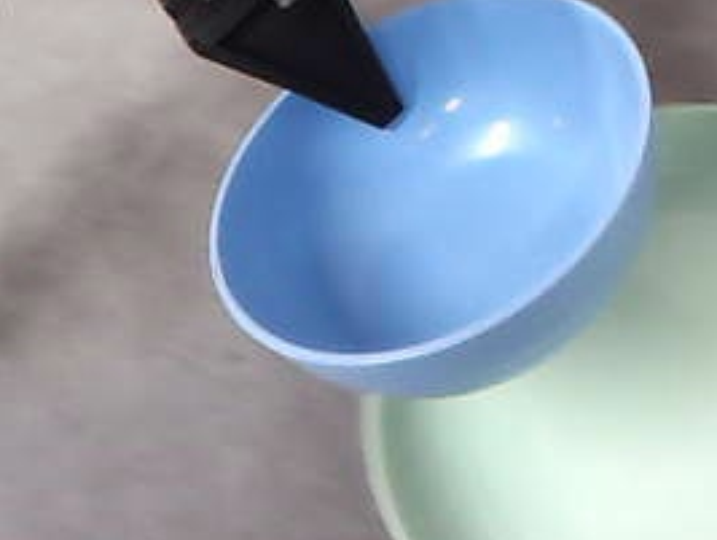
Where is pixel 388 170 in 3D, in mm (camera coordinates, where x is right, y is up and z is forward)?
(10, 34, 411)

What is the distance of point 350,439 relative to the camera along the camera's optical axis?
454mm

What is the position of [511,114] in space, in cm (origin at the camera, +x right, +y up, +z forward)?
(5.1, 5.2, 39.8)

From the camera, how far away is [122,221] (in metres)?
0.565

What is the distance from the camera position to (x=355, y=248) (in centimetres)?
40.4

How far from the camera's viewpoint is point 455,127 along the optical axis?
40.7 cm

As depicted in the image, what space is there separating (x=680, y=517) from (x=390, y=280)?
116mm

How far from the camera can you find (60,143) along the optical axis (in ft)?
2.009

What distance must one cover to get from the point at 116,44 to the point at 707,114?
0.333 m

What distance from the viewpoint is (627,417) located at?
1.341ft

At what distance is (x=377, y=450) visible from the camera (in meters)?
0.419

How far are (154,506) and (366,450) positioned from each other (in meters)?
0.089

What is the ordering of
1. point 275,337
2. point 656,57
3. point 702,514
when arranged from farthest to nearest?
point 656,57 → point 702,514 → point 275,337

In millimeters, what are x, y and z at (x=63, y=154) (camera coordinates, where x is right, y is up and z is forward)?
(-147, 58, 606)

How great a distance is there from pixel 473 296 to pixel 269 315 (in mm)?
65

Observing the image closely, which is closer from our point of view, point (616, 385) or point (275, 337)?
point (275, 337)

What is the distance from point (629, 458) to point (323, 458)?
0.115m

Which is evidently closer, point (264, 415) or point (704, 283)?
point (704, 283)

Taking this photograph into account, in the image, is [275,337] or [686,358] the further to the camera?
[686,358]

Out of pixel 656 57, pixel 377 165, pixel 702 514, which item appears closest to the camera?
pixel 702 514

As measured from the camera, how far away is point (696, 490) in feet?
1.278

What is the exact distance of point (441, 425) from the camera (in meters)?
0.429

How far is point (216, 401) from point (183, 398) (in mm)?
15
